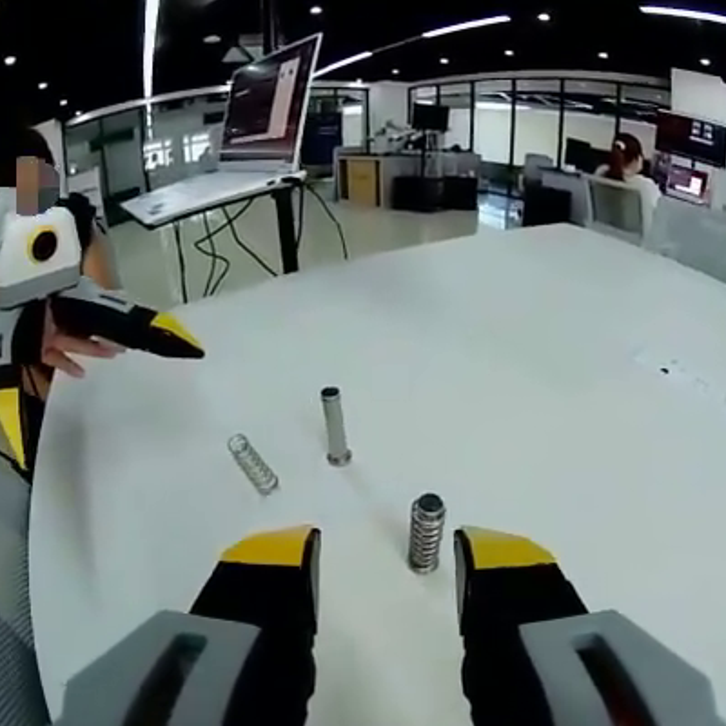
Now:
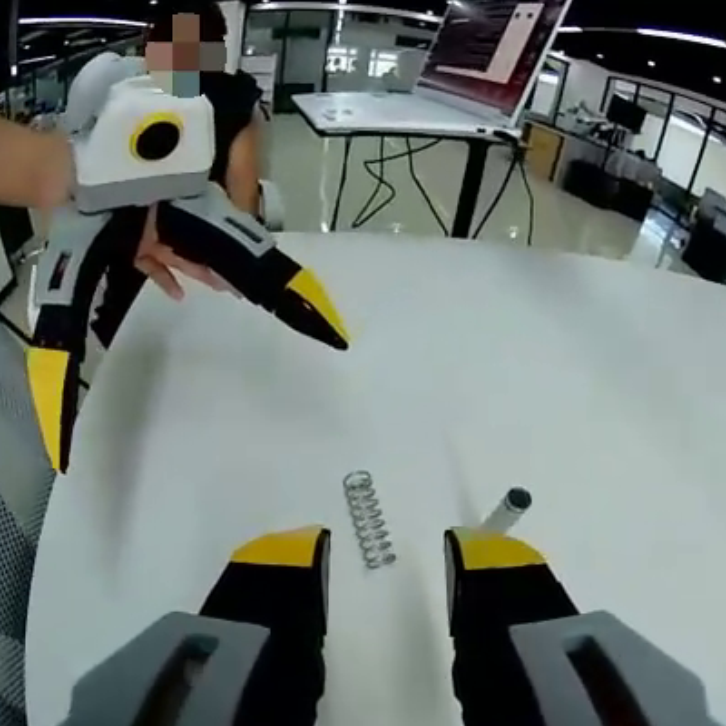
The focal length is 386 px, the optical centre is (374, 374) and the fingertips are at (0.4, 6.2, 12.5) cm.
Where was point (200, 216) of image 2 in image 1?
[80, 298]
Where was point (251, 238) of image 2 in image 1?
[119, 303]
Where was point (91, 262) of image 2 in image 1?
[17, 340]
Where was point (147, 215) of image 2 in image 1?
[45, 307]
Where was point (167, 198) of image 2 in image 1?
[56, 290]
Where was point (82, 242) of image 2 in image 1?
[8, 327]
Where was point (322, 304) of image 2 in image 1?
[178, 329]
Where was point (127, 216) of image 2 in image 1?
[33, 308]
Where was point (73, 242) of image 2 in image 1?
[2, 328]
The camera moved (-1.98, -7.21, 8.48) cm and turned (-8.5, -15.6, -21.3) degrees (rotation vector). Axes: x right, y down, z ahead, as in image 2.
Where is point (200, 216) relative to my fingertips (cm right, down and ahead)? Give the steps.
Match in image 1: (80, 298)
Lens distortion: too large to triangulate
Depth by eye ≈ 18.4 cm
Right of the camera ≈ -9.5 cm
Down from the camera ≈ -8.7 cm
Offset = (right, down, depth) − fingertips = (-9.5, -8.7, 18.4) − (0.4, 6.2, 12.5) = (-9.9, -14.9, 5.9) cm
Would the fingertips close on that exact spot? no
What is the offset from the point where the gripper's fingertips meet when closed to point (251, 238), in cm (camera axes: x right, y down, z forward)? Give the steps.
Match in image 1: (119, 303)
Lens distortion: too large to triangulate
Depth by eye ≈ 19.4 cm
Right of the camera ≈ -6.7 cm
Down from the camera ≈ -7.4 cm
Offset = (right, down, depth) − fingertips = (-6.7, -7.4, 19.4) − (0.4, 6.2, 12.5) = (-7.1, -13.6, 6.9) cm
Would the fingertips close on that exact spot? no
